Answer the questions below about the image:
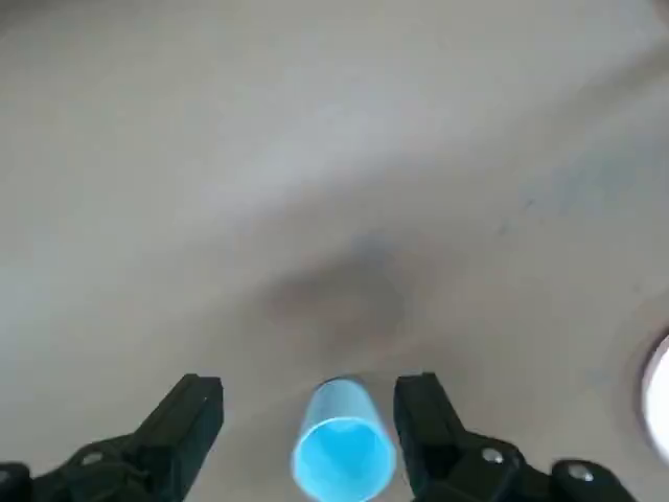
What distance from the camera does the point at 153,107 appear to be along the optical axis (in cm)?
33.4

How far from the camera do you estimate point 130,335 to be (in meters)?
0.37

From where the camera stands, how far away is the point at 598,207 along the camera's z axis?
366 millimetres

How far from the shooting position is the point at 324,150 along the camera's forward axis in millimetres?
347

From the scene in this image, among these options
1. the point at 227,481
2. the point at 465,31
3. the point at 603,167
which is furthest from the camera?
the point at 227,481

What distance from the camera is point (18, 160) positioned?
33.6 centimetres

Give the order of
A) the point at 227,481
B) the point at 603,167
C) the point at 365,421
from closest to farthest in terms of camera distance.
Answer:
1. the point at 365,421
2. the point at 603,167
3. the point at 227,481

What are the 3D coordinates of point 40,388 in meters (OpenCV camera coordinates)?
(-0.275, 0.123, 0.371)

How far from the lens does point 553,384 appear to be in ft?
1.29

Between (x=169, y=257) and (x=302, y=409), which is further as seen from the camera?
(x=302, y=409)

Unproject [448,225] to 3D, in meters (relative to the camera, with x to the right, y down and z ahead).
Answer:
(0.100, -0.027, 0.363)

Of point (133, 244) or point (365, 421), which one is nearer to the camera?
point (365, 421)

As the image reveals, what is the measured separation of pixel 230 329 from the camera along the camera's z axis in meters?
0.37

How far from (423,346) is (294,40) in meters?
0.29

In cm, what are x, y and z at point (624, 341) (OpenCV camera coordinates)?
(27.9, 8.4, 38.9)

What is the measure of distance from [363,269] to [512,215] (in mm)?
143

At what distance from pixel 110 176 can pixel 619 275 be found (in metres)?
0.47

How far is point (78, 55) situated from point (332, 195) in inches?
9.23

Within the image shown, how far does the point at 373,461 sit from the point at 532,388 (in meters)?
0.18

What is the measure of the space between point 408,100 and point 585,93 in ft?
0.51

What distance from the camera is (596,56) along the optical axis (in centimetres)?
34.3

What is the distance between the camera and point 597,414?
401mm
